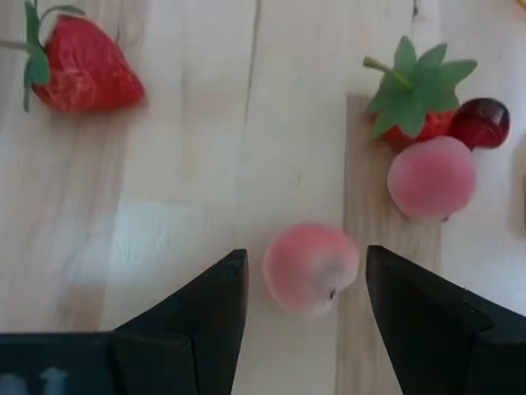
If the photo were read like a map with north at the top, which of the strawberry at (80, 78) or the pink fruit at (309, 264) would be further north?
the strawberry
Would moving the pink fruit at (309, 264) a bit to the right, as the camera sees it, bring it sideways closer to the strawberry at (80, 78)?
no
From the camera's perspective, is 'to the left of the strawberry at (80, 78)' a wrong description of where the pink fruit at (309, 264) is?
yes
